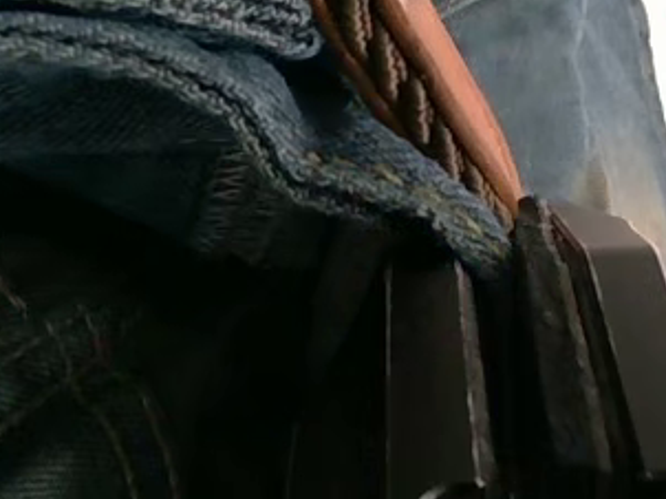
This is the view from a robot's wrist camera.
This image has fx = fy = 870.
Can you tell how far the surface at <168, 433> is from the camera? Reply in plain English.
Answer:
Around 4.0 inches.
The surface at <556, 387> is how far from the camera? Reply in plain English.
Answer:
2.5 inches or so.
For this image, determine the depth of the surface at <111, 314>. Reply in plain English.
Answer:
Depth: 4.0 inches.
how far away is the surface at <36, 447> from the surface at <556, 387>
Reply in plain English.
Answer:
roughly 2.3 inches
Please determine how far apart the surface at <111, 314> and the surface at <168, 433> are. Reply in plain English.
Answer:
~0.6 inches
